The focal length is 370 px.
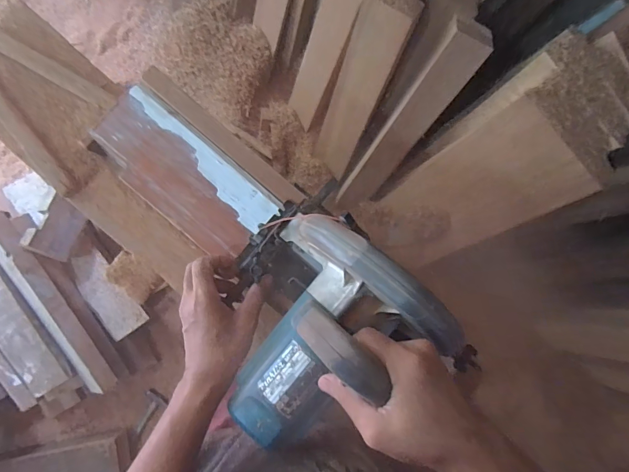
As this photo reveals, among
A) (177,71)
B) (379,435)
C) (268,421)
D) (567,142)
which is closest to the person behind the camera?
(379,435)

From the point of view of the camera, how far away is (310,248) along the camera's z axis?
418mm

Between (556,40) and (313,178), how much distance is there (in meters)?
0.603

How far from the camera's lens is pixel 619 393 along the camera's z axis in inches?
49.66

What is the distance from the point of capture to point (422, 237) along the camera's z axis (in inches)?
37.71

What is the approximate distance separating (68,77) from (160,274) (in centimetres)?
28.7

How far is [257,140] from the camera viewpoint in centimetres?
106.7

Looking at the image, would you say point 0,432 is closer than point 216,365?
No

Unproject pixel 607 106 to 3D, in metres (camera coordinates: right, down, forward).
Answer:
(0.508, -0.223, 0.661)

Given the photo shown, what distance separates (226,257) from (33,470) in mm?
1137

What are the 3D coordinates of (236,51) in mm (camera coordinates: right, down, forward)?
(-200, -472, 961)

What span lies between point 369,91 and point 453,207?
1.076 ft

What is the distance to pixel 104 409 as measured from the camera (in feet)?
3.827

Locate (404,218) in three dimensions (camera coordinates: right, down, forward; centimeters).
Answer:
(22.9, -4.3, 96.1)

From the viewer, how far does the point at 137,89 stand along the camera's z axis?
1.541 feet

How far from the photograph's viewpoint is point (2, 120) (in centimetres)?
48.7

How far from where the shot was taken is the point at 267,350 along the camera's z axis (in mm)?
389

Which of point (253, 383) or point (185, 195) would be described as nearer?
point (253, 383)

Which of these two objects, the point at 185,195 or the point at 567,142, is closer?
the point at 185,195

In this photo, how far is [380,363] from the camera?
0.976 ft

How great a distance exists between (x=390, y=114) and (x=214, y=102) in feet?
1.741

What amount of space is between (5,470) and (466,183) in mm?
1479

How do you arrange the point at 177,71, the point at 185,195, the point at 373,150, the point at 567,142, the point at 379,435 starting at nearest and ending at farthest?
the point at 379,435, the point at 185,195, the point at 567,142, the point at 373,150, the point at 177,71
